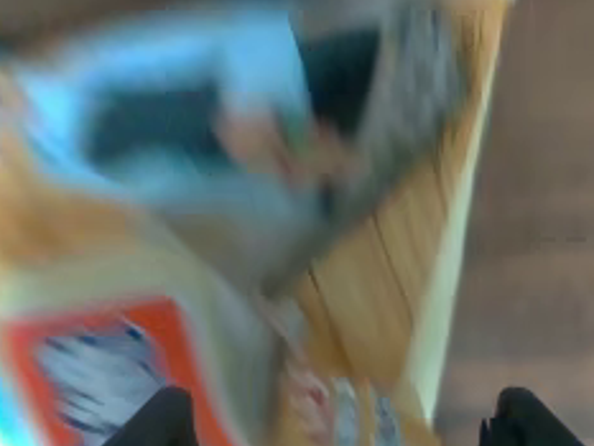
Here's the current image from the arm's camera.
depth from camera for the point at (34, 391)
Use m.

It's about 0.169 meters away.

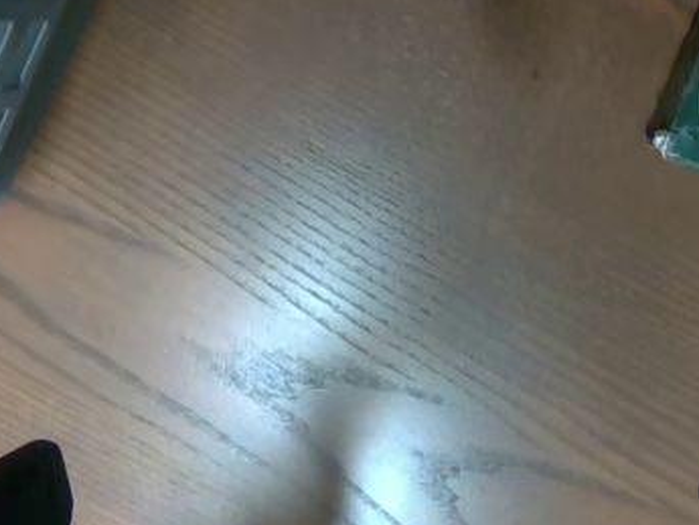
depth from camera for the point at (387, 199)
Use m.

It's about 0.282 meters away.

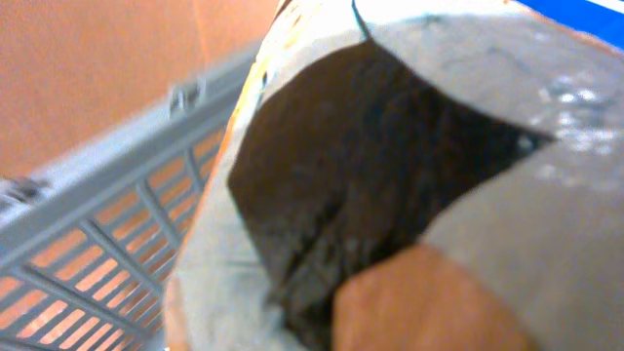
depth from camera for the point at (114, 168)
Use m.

It's about 0.189 meters away.

